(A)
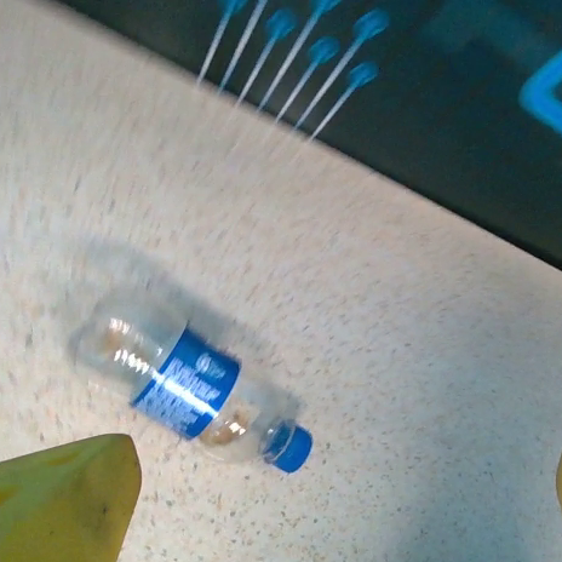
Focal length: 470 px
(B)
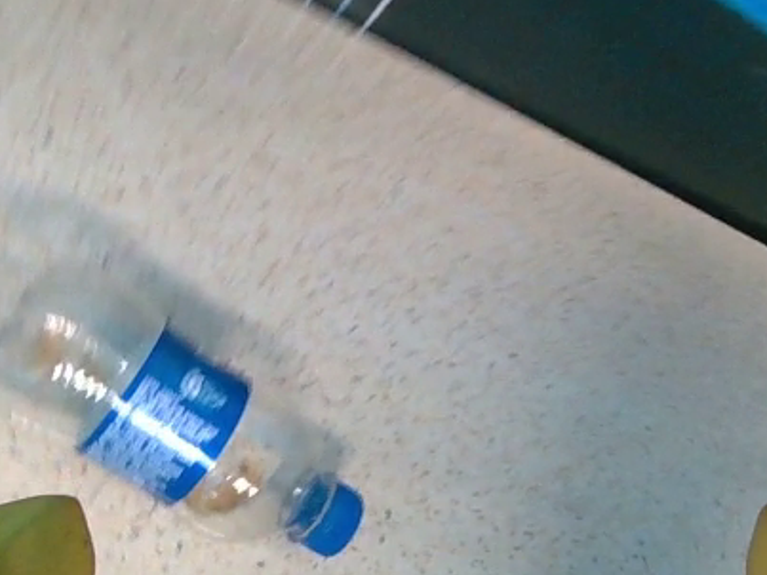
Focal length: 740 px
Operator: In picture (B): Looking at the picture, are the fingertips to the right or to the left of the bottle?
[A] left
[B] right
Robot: [B]
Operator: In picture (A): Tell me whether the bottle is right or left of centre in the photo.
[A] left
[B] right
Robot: [A]
